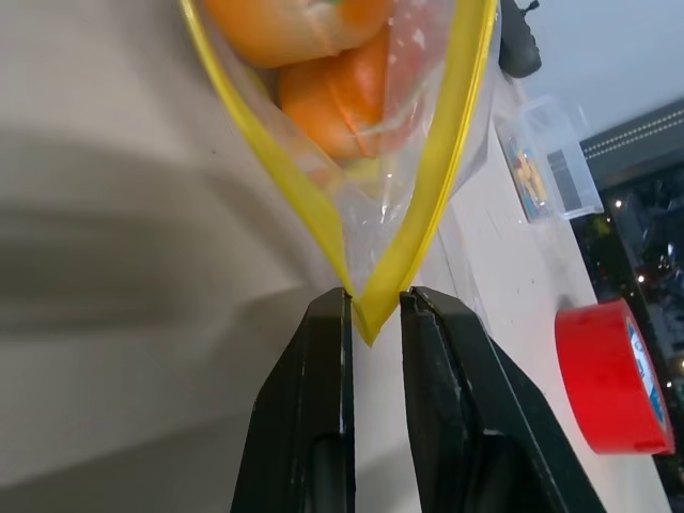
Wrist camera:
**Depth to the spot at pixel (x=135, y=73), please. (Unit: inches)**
3.6

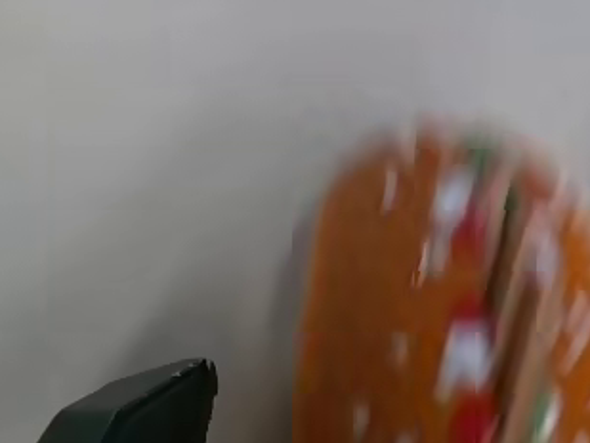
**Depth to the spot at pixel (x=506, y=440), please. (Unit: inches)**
3.8

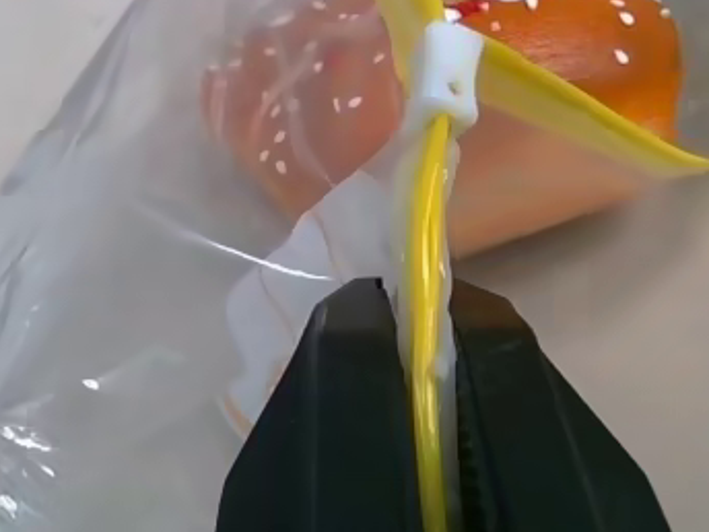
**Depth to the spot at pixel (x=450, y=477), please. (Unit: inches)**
2.7

